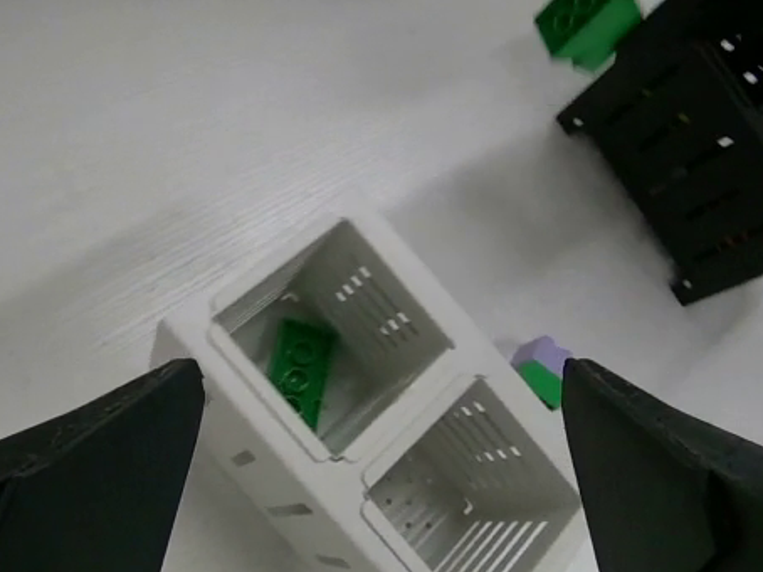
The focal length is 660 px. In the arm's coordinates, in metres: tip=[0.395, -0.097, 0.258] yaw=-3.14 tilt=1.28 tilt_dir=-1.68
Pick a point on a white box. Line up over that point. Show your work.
White box: pixel (426, 498)
Spot straight below the gripper: (281, 447)
Gap right in the picture ~ 0.105 m
Gap up in the picture ~ -0.009 m
Picture right, in the arm's axes = (cos(yaw), sin(yaw)) = (cos(-3.14), sin(-3.14)) = (-1.000, -0.002)
Picture up, in the arm's axes = (-sin(yaw), cos(yaw)) = (0.002, -1.000)
Move = gap right * picture right + gap up * picture up = 0.105 * (-1.000, -0.002) + (-0.009) * (0.002, -1.000) = (-0.105, 0.009) m
New position = tip + move = (0.395, -0.097) + (-0.105, 0.009) = (0.290, -0.088) m
Length of the move = sqrt((-0.105)**2 + 0.009**2) = 0.105 m
Lined up before the move (within 0.02 m)? 0.105 >= 0.02, so no
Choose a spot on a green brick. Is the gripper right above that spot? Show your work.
Green brick: pixel (594, 10)
Spot straight below the gripper: (281, 447)
Gap right in the picture ~ 0.143 m
Gap up in the picture ~ 0.228 m
Picture right, in the arm's axes = (cos(yaw), sin(yaw)) = (cos(-3.14), sin(-3.14)) = (-1.000, -0.002)
Picture up, in the arm's axes = (-sin(yaw), cos(yaw)) = (0.002, -1.000)
Move = gap right * picture right + gap up * picture up = 0.143 * (-1.000, -0.002) + 0.228 * (0.002, -1.000) = (-0.143, -0.228) m
New position = tip + move = (0.395, -0.097) + (-0.143, -0.228) = (0.252, -0.325) m
Length of the move = sqrt((-0.143)**2 + (-0.228)**2) = 0.269 m
Lined up (within 0.02 m)? 0.269 >= 0.02, so no
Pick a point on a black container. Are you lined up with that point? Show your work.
Black container: pixel (725, 137)
Spot straight below the gripper: (281, 447)
Gap right in the picture ~ 0.286 m
Gap up in the picture ~ 0.221 m
Picture right, in the arm's axes = (cos(yaw), sin(yaw)) = (cos(-3.14), sin(-3.14)) = (-1.000, -0.002)
Picture up, in the arm's axes = (-sin(yaw), cos(yaw)) = (0.002, -1.000)
Move = gap right * picture right + gap up * picture up = 0.286 * (-1.000, -0.002) + 0.221 * (0.002, -1.000) = (-0.286, -0.222) m
New position = tip + move = (0.395, -0.097) + (-0.286, -0.222) = (0.109, -0.319) m
Length of the move = sqrt((-0.286)**2 + (-0.222)**2) = 0.362 m
Lined up (within 0.02 m)? 0.362 >= 0.02, so no
